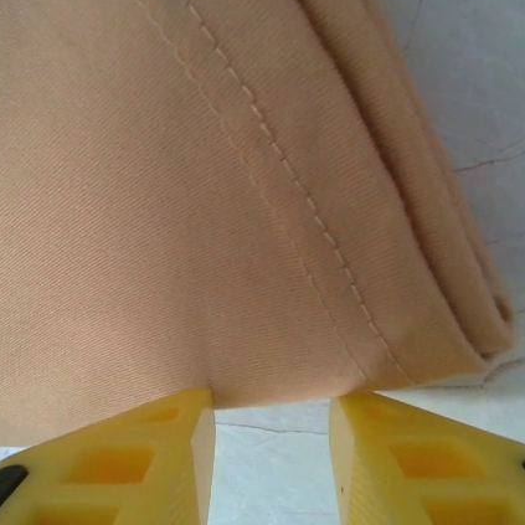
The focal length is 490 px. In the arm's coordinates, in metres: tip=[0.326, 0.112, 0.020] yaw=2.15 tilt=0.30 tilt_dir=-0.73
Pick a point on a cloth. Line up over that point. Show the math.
Cloth: pixel (161, 176)
Where the gripper would land: (273, 404)
Gap right in the image: about -0.020 m
Gap up in the image: about 0.045 m
Image right, in the arm's axes = (cos(yaw), sin(yaw)) = (cos(2.15), sin(2.15)) = (-0.547, 0.837)
Image up, in the arm's axes = (-sin(yaw), cos(yaw)) = (-0.837, -0.547)
Move = gap right * image right + gap up * image up = -0.020 * (-0.547, 0.837) + 0.045 * (-0.837, -0.547) = (-0.027, -0.041) m
New position = tip + move = (0.326, 0.112) + (-0.027, -0.041) = (0.299, 0.071) m
Distance to move = sqrt((-0.027)^2 + (-0.041)^2) = 0.049 m
Lined up to begin with (within 0.02 m)? 0.049 >= 0.02, so no
